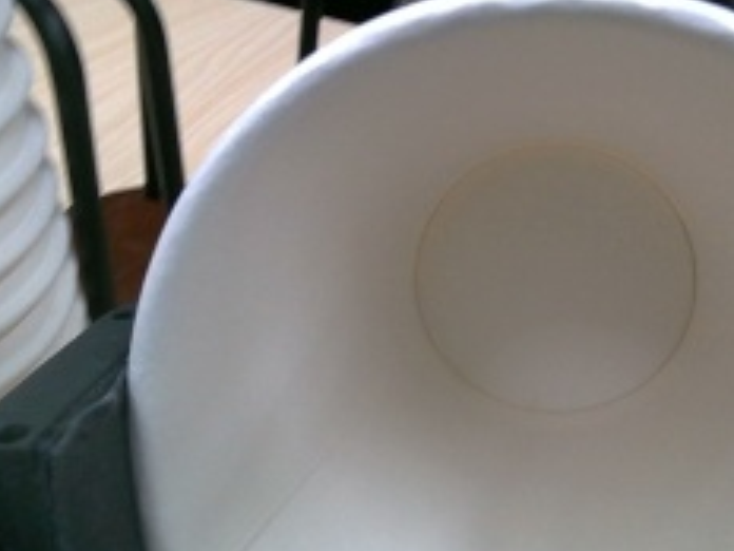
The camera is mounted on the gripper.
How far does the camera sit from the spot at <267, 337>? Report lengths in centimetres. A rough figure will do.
8 cm
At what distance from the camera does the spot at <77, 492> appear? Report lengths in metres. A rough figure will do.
0.06 m
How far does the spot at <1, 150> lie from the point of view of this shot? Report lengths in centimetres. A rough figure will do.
13 cm
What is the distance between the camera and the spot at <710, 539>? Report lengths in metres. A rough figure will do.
0.08 m
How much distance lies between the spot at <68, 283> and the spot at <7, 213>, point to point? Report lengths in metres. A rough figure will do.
0.03 m
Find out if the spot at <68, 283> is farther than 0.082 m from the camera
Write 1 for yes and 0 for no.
1
